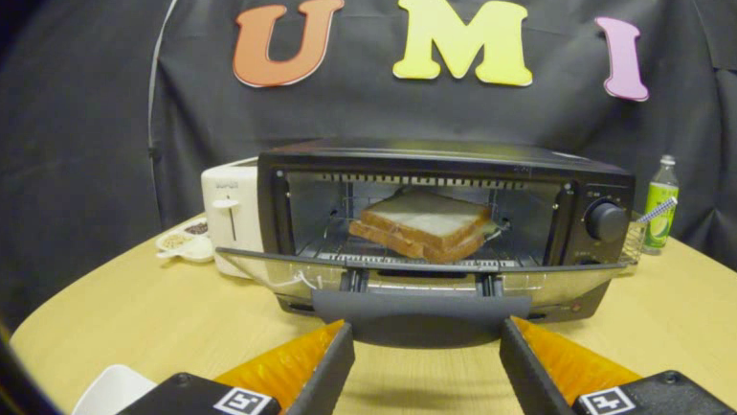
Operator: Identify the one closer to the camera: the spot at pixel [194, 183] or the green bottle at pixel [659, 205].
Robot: green bottle at pixel [659, 205]
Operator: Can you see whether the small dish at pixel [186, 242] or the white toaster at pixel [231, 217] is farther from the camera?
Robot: small dish
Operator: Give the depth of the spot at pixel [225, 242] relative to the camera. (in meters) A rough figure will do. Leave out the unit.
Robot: 0.36
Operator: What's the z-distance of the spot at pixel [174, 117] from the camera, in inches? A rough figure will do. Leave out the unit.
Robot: 31
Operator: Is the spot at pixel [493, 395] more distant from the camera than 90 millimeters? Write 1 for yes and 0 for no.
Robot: 1
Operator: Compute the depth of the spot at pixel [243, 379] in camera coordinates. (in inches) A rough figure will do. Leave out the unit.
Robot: 4
